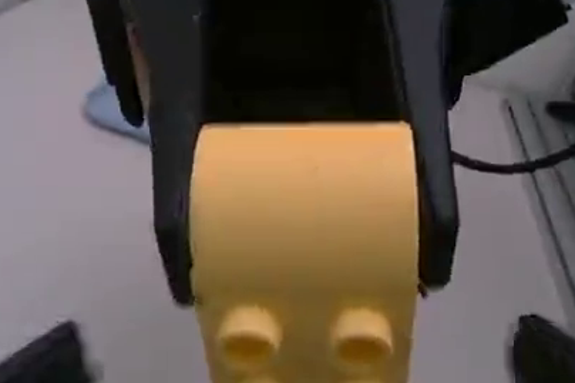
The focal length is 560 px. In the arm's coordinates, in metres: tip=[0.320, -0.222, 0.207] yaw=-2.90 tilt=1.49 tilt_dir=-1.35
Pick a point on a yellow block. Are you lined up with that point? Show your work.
Yellow block: pixel (305, 212)
Going straight down, the gripper lands at: (301, 348)
Error right in the image: about -0.008 m
Error up in the image: about -0.006 m, ignoring height (the point only appears above the landing spot because of the viewpoint)
Image right, in the arm's axes = (cos(yaw), sin(yaw)) = (cos(-2.90), sin(-2.90)) = (-0.971, -0.239)
Image up, in the arm's axes = (-sin(yaw), cos(yaw)) = (0.239, -0.971)
Move = error right * image right + error up * image up = -0.008 * (-0.971, -0.239) + (-0.006) * (0.239, -0.971) = (0.006, 0.008) m
Goal = tip + move = (0.320, -0.222) + (0.006, 0.008) = (0.326, -0.214) m
Length of the move = sqrt(0.006^2 + 0.008^2) = 0.010 m
Lined up (within 0.02 m)? 0.010 < 0.02, so yes
